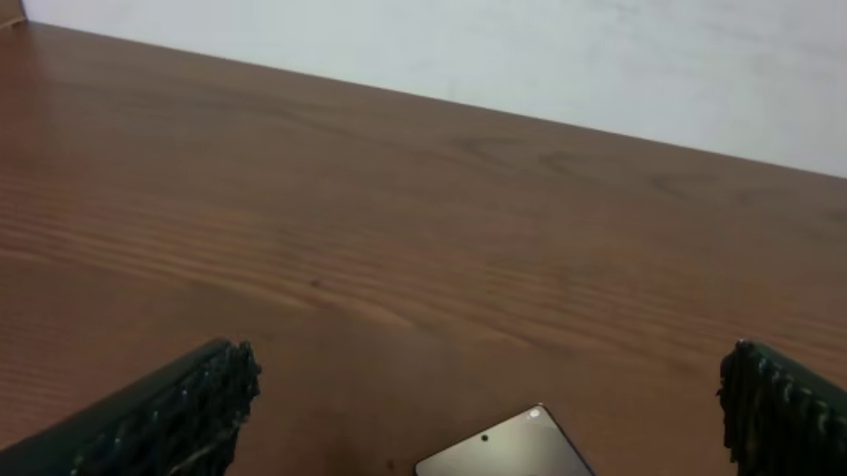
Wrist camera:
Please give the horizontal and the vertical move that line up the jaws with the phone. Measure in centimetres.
1.7 cm right and 15.5 cm down should do it.
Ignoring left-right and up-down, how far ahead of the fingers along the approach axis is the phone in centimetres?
Looks like 10.1 cm.
